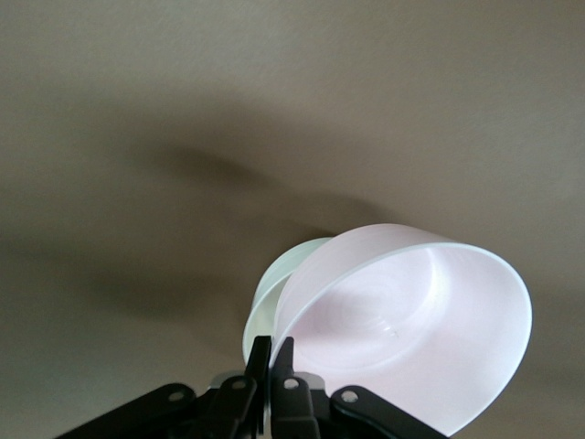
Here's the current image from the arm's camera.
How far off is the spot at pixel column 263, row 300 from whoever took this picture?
About 0.194 metres from the camera.
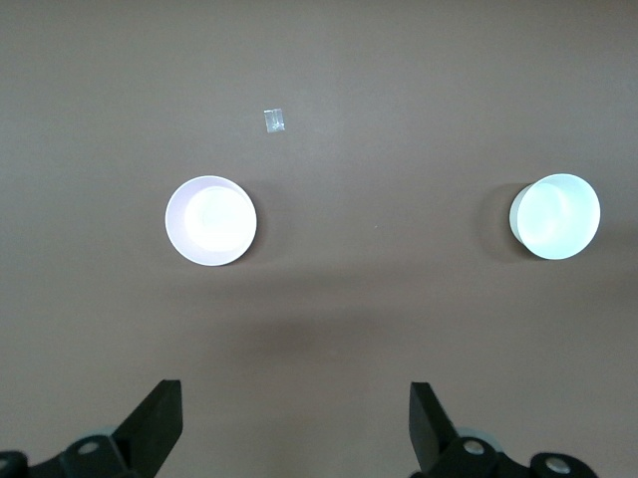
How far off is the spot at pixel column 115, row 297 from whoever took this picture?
About 0.565 metres from the camera.
